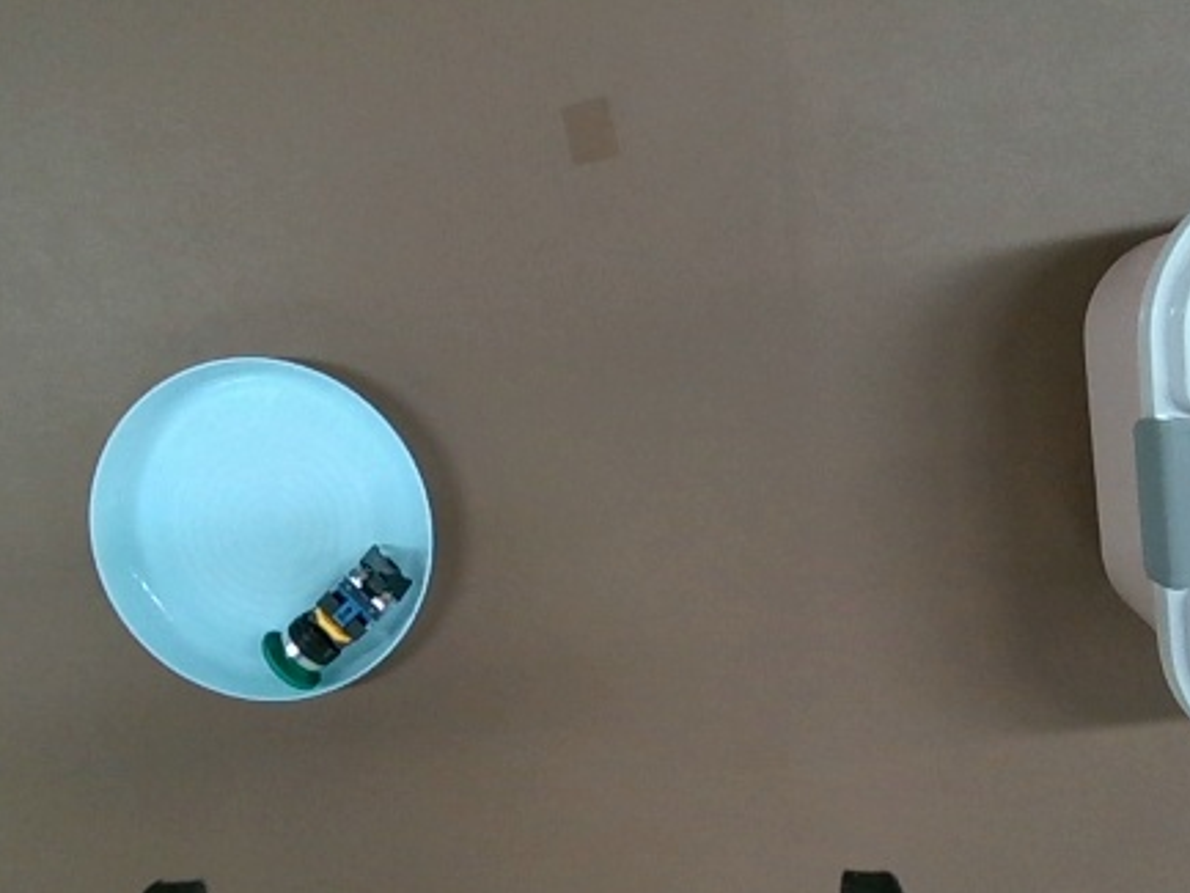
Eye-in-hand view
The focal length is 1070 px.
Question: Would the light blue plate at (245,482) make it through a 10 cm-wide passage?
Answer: Nope.

